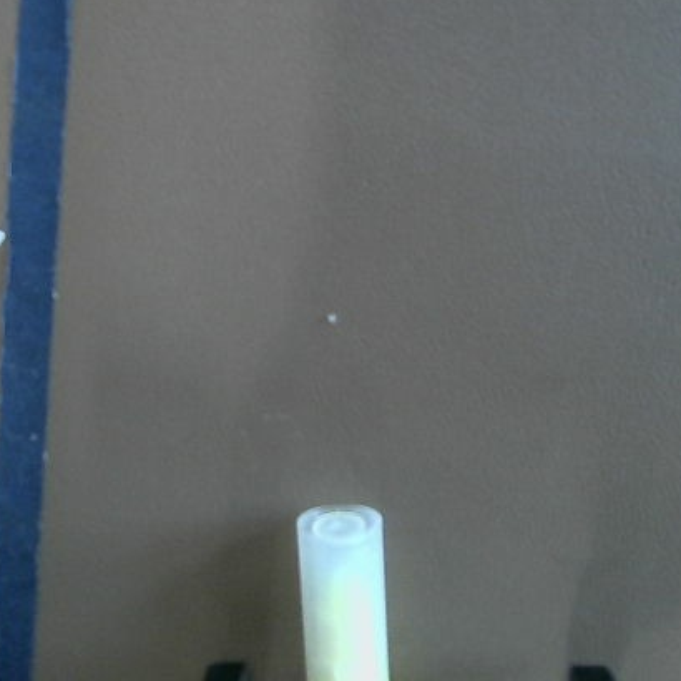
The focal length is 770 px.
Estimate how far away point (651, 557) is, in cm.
14.7
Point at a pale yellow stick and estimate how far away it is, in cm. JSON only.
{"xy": [344, 590], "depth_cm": 14.3}
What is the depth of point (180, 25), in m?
0.137
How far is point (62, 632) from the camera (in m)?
0.156
